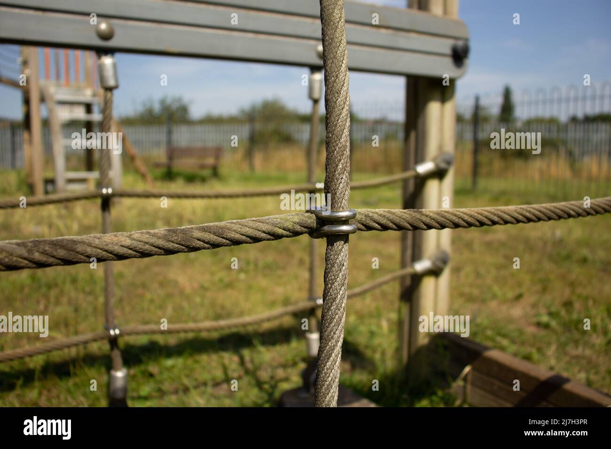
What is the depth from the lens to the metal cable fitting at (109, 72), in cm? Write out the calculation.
Opposite edges: (106, 54), (110, 90)
Real span across the line of sight: about 12.4 cm
Apparent span = sqrt((110 - 106)^2 + (90 - 54)^2) = 36 px
Focal length: about 490 px
Distance = focal length * real span / apparent span = 490 * 12.4 / 36 = 168.8 cm
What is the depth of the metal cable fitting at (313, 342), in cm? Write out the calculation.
Opposite edges: (312, 332), (312, 357)
Real span across the line of sight: about 11.1 cm
Apparent span = 357 - 332 = 25 px
Distance = focal length * real span / apparent span = 490 * 11.1 / 25 = 217.6 cm
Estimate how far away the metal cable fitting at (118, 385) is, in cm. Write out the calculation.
Opposite edges: (122, 367), (120, 399)
Real span across the line of sight: about 12.2 cm
Apparent span = sqrt((122 - 120)^2 + (399 - 367)^2) = 32 px
Distance = focal length * real span / apparent span = 490 * 12.2 / 32 = 186.8 cm
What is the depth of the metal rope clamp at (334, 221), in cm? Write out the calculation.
Opposite edges: (310, 234), (356, 231)
Real span across the line of sight: about 8.3 cm
Apparent span = sqrt((356 - 310)^2 + (234 - 231)^2) = 46 px
Distance = focal length * real span / apparent span = 490 * 8.3 / 46 = 88.4 cm
